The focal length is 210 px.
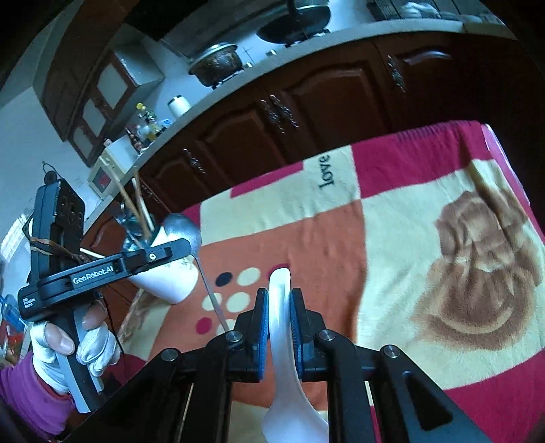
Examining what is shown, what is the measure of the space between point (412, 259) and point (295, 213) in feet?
0.644

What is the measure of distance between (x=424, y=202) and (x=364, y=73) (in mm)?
523

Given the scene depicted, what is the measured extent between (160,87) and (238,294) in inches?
60.42

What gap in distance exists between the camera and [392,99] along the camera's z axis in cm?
47.8

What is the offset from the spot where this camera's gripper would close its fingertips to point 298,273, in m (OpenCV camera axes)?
(0.029, 0.003, 0.130)

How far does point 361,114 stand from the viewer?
55.1 centimetres

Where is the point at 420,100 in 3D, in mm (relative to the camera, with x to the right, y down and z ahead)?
(475, -459, 440)

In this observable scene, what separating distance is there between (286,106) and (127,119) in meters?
1.431

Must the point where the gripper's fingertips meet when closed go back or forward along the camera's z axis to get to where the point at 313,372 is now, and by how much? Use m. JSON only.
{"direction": "back", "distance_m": 0.064}

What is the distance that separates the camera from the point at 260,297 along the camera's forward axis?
0.359 ft

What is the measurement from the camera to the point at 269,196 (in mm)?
363

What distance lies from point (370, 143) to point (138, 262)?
0.335 m

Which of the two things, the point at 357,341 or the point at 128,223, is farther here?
the point at 128,223

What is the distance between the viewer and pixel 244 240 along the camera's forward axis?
36.9 centimetres

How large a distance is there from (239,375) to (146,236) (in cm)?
29.2

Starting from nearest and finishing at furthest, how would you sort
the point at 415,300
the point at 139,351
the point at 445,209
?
1. the point at 415,300
2. the point at 445,209
3. the point at 139,351

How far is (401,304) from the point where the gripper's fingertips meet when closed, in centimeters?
12.5

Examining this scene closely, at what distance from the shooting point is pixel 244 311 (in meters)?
0.262

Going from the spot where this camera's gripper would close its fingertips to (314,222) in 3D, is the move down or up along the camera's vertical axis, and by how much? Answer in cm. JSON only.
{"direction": "up", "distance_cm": 6.6}

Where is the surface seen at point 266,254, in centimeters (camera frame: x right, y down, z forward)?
(-1.2, 1.8, 31.6)

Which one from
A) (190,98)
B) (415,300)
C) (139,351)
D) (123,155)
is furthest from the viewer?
(123,155)

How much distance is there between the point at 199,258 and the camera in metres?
0.408

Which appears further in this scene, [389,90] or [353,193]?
[389,90]

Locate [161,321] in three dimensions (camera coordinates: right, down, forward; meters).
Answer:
(-0.213, 0.150, 0.337)

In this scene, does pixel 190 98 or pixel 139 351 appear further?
pixel 190 98

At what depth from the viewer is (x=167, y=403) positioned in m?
0.046

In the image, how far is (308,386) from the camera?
15.7cm
